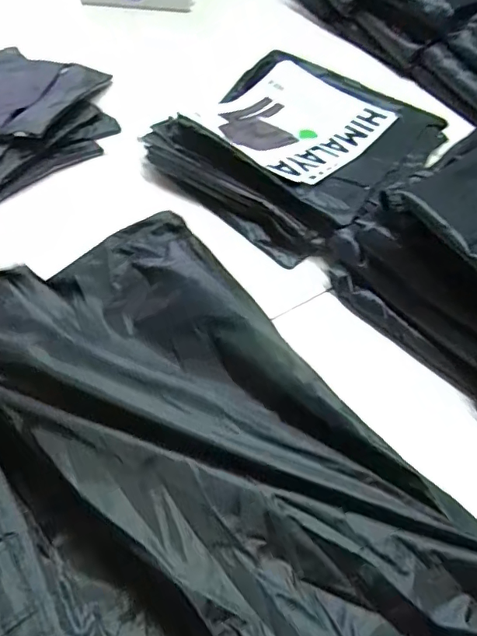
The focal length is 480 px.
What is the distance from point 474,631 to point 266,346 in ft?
0.820

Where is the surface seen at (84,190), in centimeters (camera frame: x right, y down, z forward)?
(-23.1, -19.0, 72.2)

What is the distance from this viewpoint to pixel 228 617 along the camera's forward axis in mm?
304

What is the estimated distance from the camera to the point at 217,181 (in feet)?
2.041

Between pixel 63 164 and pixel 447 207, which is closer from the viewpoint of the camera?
pixel 447 207

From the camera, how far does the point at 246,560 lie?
1.047 ft

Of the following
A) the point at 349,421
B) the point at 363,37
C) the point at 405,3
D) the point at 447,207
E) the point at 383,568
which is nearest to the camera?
the point at 383,568

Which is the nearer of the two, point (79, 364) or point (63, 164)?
point (79, 364)

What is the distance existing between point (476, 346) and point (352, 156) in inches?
13.71

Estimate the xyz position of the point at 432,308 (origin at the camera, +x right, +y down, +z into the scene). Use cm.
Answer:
(20.3, -1.0, 50.4)

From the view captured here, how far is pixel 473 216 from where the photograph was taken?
1.547 feet

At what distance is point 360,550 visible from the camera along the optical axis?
31.5 centimetres

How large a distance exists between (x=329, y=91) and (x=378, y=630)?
0.750m

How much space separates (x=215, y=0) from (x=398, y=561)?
3.917 ft

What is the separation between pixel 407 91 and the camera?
93.4cm

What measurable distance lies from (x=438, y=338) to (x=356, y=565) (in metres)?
0.268

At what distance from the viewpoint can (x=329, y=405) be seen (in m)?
0.411

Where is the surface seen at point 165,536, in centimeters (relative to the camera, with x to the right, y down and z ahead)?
(-4.9, 14.7, 32.5)

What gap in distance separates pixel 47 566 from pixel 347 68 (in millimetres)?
1012

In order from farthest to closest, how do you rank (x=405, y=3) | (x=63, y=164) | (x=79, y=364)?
(x=405, y=3) → (x=63, y=164) → (x=79, y=364)

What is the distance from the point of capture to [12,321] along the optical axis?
36.4 cm

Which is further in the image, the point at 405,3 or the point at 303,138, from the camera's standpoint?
the point at 405,3

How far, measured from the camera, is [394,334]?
0.534 m
